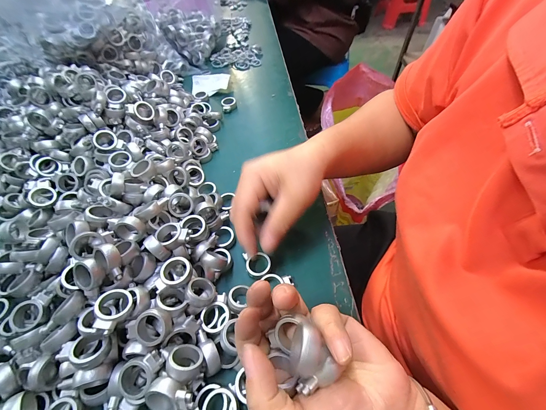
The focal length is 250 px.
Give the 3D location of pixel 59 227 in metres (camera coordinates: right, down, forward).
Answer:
(-0.216, 0.023, 0.249)

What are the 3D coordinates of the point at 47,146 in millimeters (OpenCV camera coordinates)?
(-283, -74, 308)

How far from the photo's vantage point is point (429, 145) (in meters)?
0.20

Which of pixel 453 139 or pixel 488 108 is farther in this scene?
pixel 453 139

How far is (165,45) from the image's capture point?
471 mm

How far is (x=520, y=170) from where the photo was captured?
131 mm

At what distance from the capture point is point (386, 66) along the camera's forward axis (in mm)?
1656

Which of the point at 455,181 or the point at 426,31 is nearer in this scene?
the point at 455,181

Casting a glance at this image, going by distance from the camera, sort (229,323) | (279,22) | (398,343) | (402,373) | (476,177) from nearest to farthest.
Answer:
1. (402,373)
2. (476,177)
3. (229,323)
4. (398,343)
5. (279,22)

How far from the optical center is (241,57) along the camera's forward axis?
1.684 ft

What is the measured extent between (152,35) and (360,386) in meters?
0.58

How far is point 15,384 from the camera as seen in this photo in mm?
191

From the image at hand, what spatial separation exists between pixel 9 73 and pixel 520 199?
2.429ft

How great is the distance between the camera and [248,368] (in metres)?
0.14

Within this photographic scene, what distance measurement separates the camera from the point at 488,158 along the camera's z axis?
0.17 metres

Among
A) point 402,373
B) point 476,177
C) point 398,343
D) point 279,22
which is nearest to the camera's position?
point 402,373

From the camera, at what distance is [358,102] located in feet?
2.16

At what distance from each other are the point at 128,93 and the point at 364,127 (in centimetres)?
31.5

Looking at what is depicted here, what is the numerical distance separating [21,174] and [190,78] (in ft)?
1.07

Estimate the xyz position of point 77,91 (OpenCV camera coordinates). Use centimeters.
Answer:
(-26.1, -15.1, 32.7)

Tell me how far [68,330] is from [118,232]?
8.4 centimetres

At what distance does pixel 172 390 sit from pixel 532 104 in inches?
10.93

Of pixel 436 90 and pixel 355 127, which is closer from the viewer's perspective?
pixel 436 90
